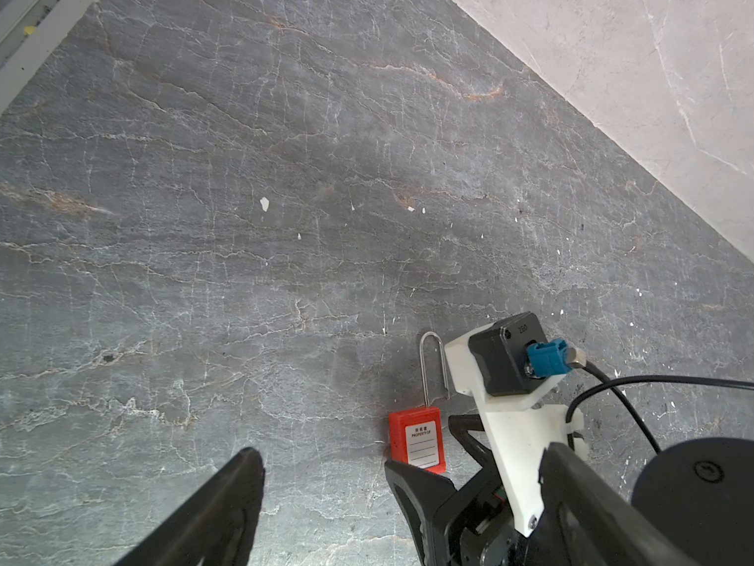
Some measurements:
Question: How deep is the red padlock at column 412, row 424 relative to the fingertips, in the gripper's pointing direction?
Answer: About 12.2 cm.

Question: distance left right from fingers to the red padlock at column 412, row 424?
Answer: It comes to 0.9 cm to the right.

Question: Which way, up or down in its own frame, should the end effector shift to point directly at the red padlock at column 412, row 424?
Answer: Go down.

